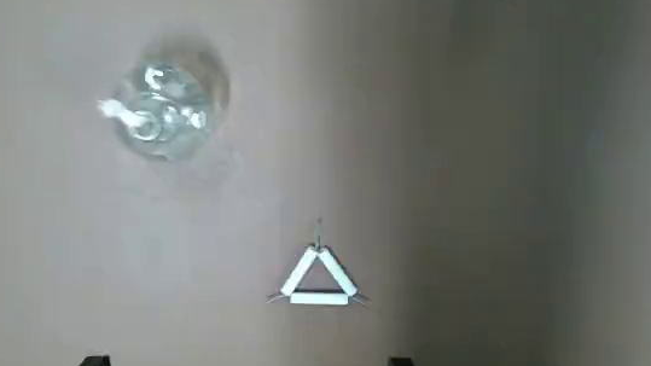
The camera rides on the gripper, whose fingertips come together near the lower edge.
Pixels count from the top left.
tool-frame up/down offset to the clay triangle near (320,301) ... Down 7.6cm
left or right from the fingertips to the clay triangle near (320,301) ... Right
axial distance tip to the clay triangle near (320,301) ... 30.3cm
